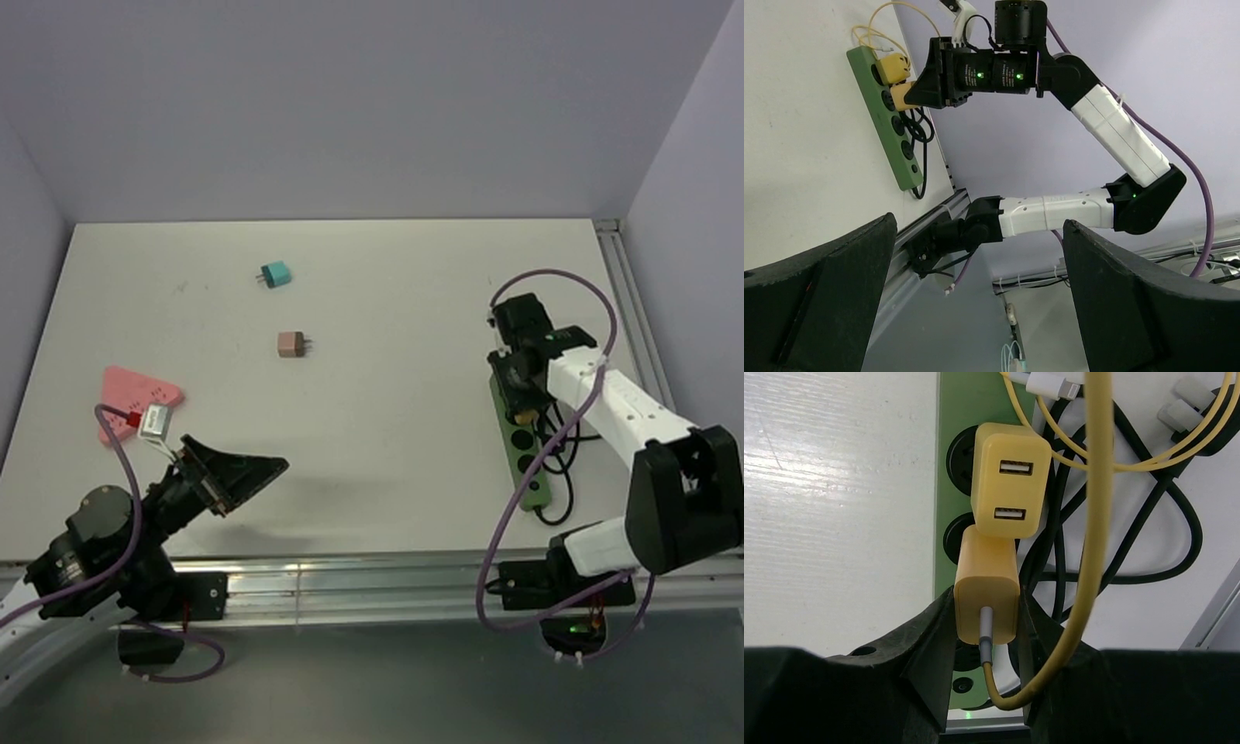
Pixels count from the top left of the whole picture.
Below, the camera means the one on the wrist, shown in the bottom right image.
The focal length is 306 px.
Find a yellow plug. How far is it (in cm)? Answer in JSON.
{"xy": [986, 593], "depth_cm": 12.8}
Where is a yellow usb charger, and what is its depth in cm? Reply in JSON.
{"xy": [1007, 488], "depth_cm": 11.4}
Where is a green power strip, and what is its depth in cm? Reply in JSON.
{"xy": [948, 550], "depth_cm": 17.6}
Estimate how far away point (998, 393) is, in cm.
13.9
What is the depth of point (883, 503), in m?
0.18
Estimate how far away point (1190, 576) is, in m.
0.27
